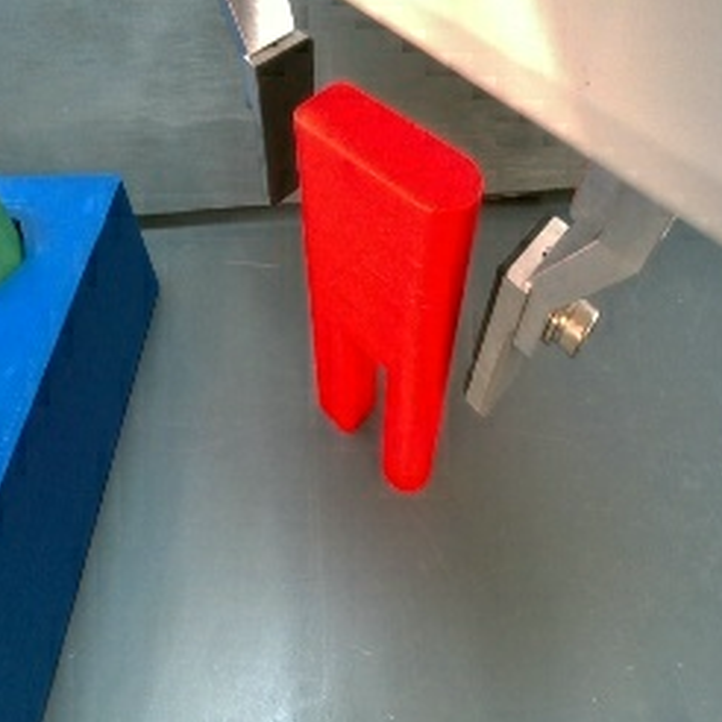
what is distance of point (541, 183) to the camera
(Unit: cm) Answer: Approximately 25.9 cm.
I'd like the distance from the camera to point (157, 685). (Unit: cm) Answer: About 14.6 cm from the camera.
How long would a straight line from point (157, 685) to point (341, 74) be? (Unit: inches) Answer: Straight line: 8.8 in.
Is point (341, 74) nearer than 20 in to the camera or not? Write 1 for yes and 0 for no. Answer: 1
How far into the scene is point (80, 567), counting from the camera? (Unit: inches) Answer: Its depth is about 6.4 in.
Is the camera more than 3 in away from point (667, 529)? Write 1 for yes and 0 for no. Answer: 1
